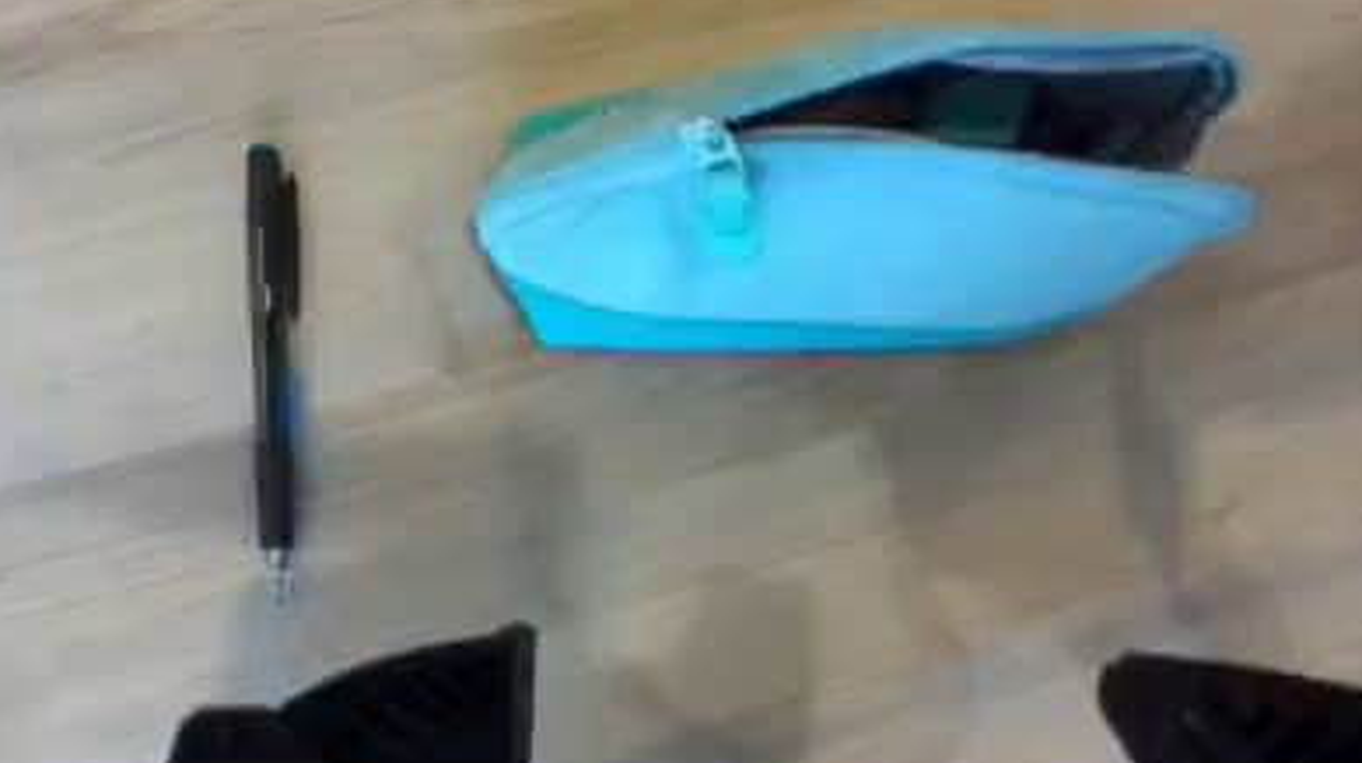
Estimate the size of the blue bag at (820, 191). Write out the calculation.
Physical size ~ 21.2 cm
Edges: (476, 208), (1186, 175)
Size in pixels = sqrt((1186 - 476)**2 + (208 - 175)**2) = 711 px
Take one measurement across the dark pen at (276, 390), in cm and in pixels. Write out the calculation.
Physical size ~ 14.5 cm
Edges: (269, 144), (282, 599)
Size in pixels = sqrt((282 - 269)**2 + (599 - 144)**2) = 455 px
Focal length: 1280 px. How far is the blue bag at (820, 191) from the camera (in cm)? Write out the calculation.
Depth = focal length * physical size / size in pixels = 1280 * 21.2 / 711 = 38.2 cm
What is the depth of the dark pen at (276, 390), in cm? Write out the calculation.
Depth = focal length * physical size / size in pixels = 1280 * 14.5 / 455 = 40.8 cm
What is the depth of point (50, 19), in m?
0.399
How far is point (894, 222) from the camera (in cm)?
37.0
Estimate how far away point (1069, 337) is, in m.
0.465
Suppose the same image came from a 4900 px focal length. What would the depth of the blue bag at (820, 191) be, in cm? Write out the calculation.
Depth = focal length * physical size / size in pixels = 4900 * 21.2 / 711 = 146.1 cm
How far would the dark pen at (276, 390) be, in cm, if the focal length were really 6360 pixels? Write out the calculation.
Depth = focal length * physical size / size in pixels = 6360 * 14.5 / 455 = 202.7 cm
